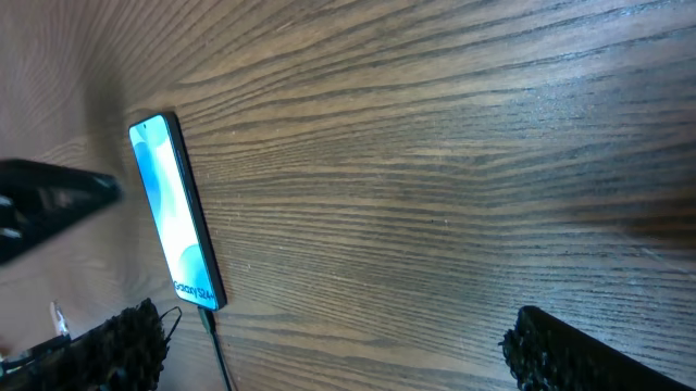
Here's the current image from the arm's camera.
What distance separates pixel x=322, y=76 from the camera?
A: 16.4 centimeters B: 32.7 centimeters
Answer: A
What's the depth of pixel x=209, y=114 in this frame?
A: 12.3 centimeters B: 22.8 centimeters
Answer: B
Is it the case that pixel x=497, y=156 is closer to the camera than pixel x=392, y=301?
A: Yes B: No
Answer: A
